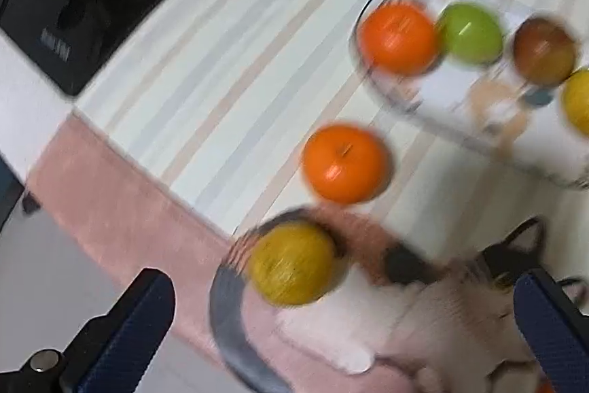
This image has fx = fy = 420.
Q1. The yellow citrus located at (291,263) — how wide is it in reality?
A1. 57 millimeters

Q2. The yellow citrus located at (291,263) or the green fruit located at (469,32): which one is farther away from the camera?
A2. the green fruit

